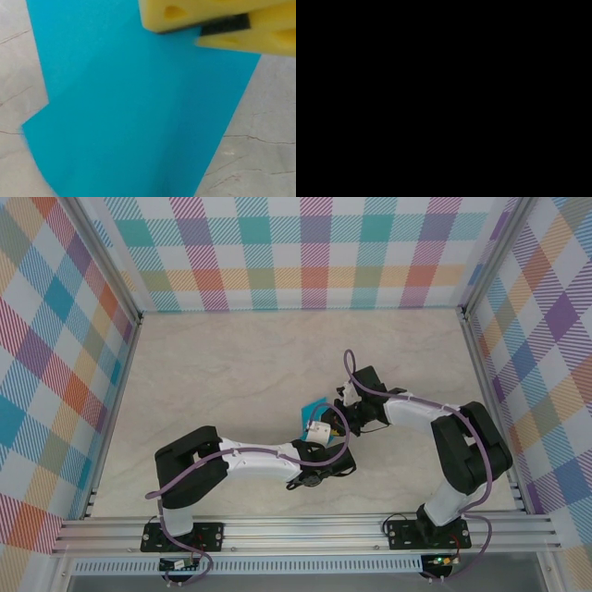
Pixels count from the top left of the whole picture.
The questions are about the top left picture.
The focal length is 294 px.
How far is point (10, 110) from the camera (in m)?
0.133
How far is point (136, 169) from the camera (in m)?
0.119
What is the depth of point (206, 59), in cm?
12.2
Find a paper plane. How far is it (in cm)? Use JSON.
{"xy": [128, 141], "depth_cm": 12.1}
